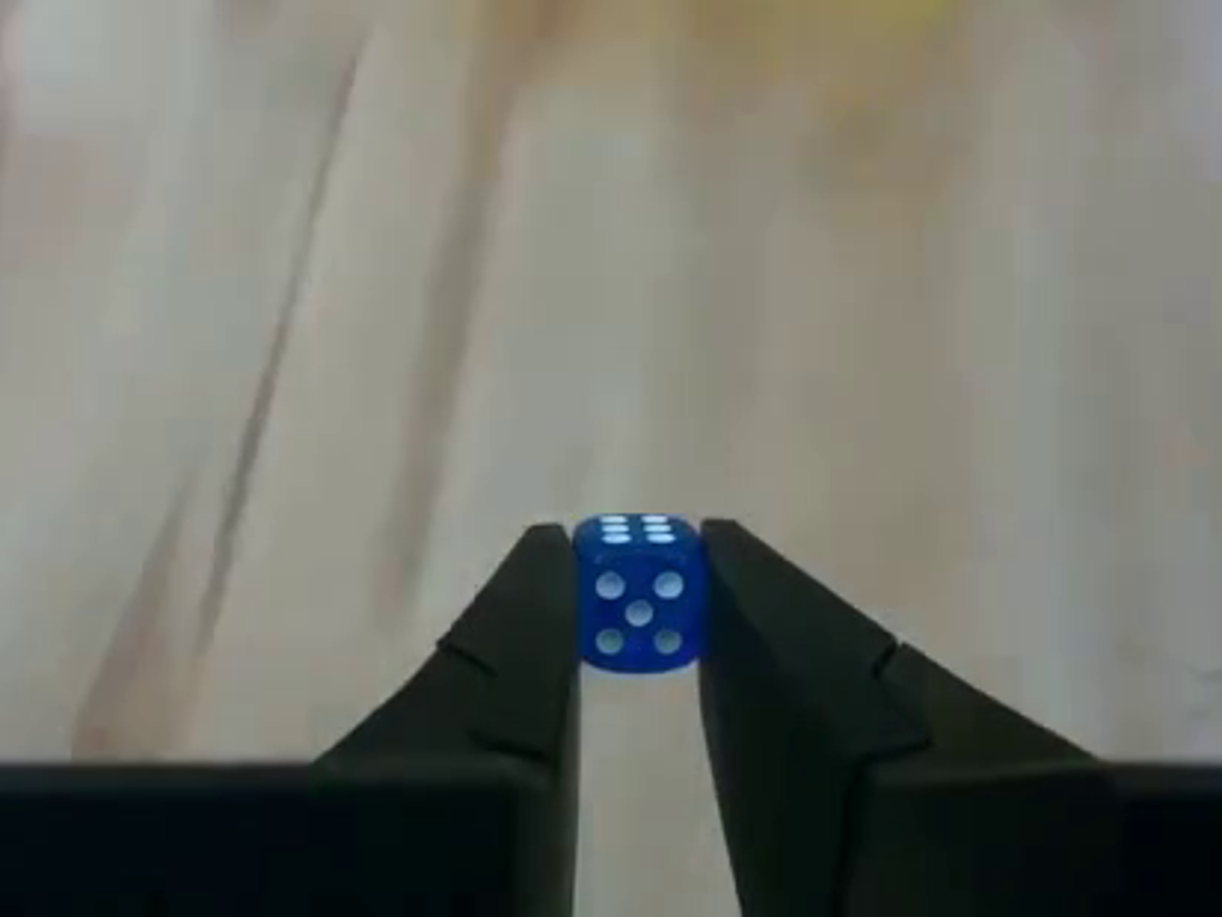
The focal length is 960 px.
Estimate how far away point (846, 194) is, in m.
0.290
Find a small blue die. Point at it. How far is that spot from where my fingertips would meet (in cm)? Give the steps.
Where the fingertips would meet: pixel (643, 560), depth ≈ 11.0 cm
Small blue die: pixel (636, 589), depth ≈ 9.9 cm
Forward = object depth − fingertip depth = 9.9 − 11.0 = -1.1 cm
Right of the fingertips ≈ -0.2 cm
Down from the fingertips ≈ 0.1 cm
Total distance = √(forward² + right² + down²) = √((-1.1)² + (-0.2)² + 0.1²) = 1.1 cm
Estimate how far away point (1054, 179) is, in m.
0.310
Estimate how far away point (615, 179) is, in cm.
27.4
